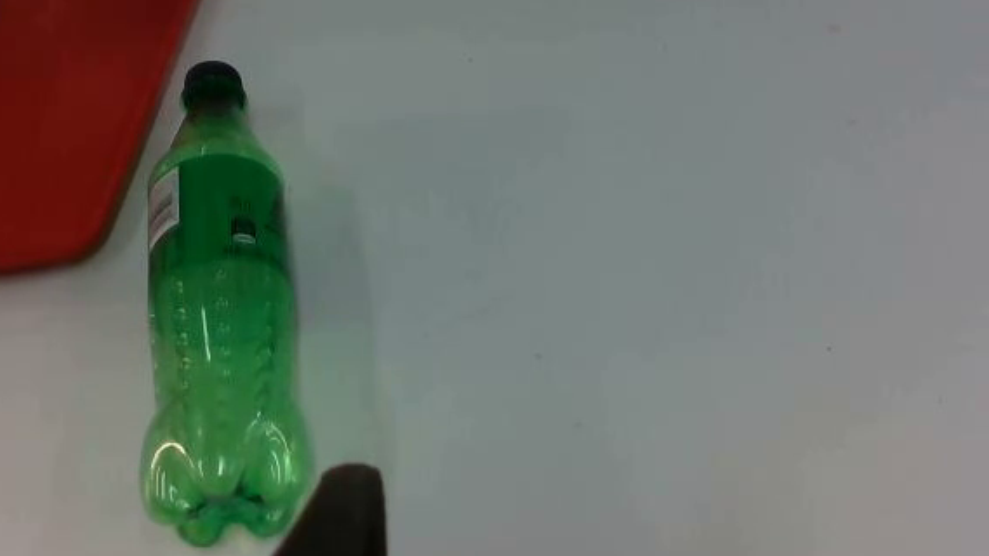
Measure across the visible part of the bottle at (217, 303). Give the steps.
Real size ≈ 5.7 cm
Endpoints: (150, 303), (294, 303)
Size in the image = 294 − 150 = 144 px
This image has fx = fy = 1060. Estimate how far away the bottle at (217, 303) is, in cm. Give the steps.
Depth = focal length × real size ÷ size in the image = 1060 × 5.7 ÷ 144 = 42.0 cm
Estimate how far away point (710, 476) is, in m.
0.416
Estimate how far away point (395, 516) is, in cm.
40.9
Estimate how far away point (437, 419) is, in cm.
43.6
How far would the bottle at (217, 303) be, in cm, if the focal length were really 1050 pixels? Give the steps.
Depth = focal length × real size ÷ size in the image = 1050 × 5.7 ÷ 144 = 41.6 cm
